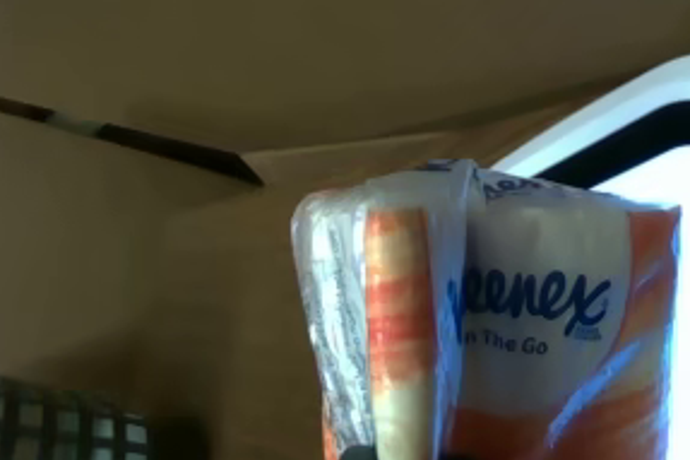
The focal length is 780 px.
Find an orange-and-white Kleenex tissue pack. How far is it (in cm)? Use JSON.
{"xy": [489, 278], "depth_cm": 9.3}
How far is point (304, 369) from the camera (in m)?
0.44
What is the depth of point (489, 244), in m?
0.09
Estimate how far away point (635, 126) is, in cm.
12.4
